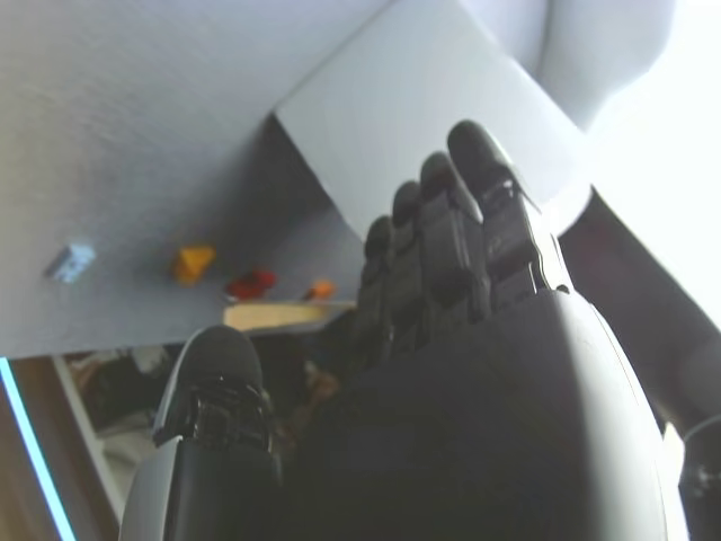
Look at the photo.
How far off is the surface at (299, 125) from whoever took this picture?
Approximately 25.5 cm
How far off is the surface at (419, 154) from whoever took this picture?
Approximately 22.8 cm
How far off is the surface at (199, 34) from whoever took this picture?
Approximately 19.4 cm
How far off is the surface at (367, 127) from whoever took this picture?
Approximately 23.9 cm
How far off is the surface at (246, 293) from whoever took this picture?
Approximately 48.0 cm
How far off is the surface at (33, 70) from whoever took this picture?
Approximately 16.5 cm
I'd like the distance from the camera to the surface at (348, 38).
Approximately 24.7 cm
